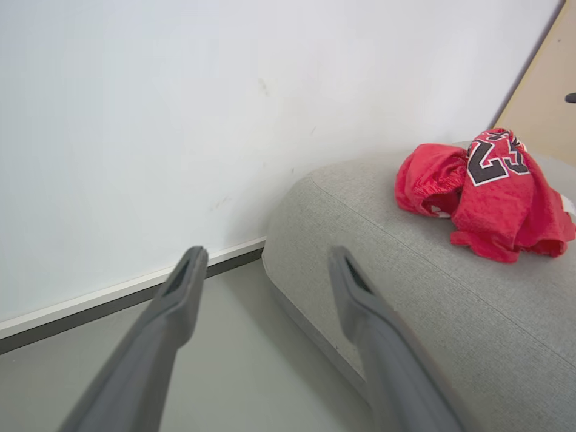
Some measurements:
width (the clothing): 0.15 m
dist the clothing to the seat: 0.16 m
